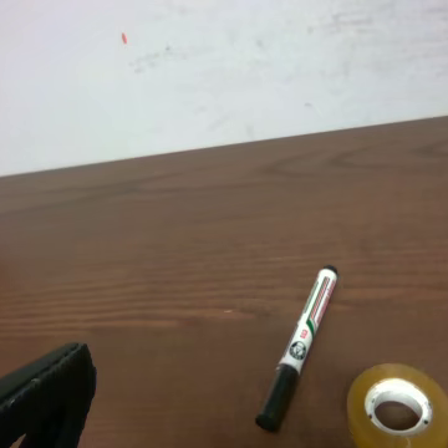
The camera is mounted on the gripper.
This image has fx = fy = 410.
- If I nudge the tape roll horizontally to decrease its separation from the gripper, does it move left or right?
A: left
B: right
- A
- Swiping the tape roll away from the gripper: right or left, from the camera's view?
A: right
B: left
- A
